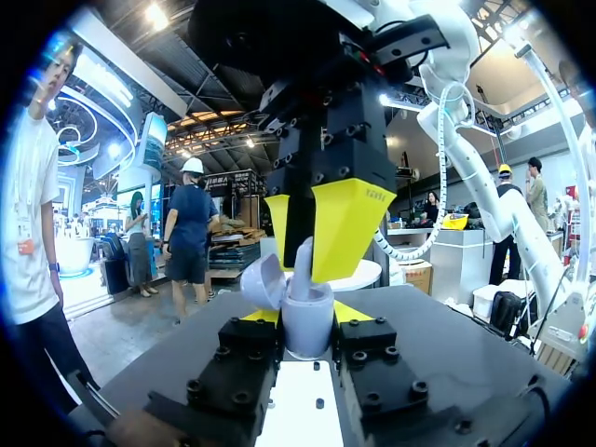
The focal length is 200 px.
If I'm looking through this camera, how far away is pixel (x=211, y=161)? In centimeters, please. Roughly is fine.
588cm.
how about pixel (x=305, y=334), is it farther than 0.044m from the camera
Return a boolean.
True
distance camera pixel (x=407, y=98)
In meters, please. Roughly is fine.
2.80m.
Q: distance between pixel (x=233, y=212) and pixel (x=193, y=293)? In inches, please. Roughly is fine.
145in.
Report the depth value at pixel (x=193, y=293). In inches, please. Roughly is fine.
92in.
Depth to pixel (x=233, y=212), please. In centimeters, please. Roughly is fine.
569cm.
